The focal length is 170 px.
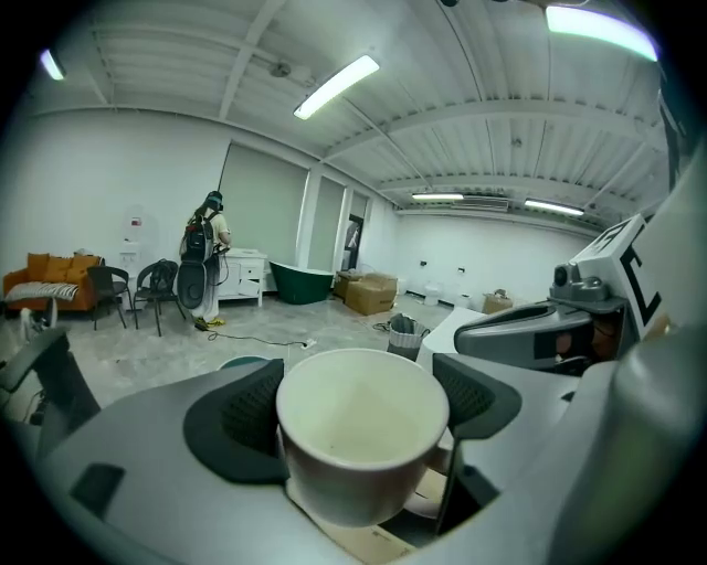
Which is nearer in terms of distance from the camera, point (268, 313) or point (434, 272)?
point (268, 313)

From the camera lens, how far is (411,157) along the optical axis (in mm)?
2487

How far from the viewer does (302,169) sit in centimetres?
280.9

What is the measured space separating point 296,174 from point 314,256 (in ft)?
5.491

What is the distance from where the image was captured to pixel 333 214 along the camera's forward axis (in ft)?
11.662

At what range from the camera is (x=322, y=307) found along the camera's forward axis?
2764 millimetres

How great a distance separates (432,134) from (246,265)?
3.155 metres

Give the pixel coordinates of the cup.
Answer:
(360, 428)

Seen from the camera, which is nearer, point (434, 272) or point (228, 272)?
point (228, 272)

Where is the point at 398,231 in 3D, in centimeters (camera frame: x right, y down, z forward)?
(137.3, -157.8, 524.9)

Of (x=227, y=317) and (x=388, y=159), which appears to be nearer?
(x=227, y=317)

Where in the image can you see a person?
[210,264]

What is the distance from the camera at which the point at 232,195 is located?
210.1cm

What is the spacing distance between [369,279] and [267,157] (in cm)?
291.0

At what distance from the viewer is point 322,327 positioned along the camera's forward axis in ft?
6.782

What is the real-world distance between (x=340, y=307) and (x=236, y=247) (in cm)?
202.8

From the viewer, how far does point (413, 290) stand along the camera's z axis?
4.957 m

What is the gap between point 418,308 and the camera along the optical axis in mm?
3591

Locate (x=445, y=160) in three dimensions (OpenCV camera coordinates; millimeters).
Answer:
(1537, -2047, 2305)
